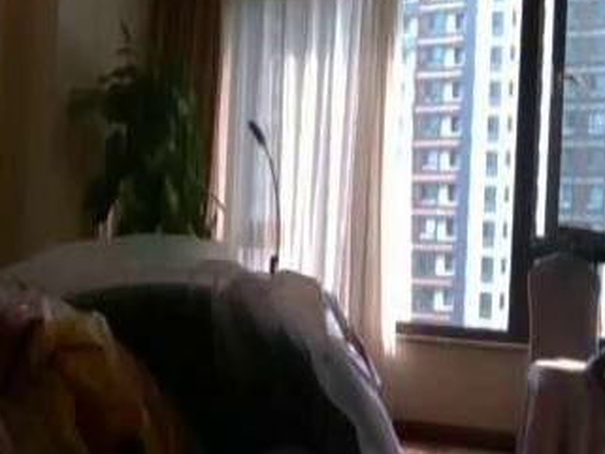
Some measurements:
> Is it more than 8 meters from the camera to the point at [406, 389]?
No
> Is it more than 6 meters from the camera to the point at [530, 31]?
No
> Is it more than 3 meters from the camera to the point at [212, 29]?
Yes
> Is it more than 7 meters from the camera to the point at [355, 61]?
No
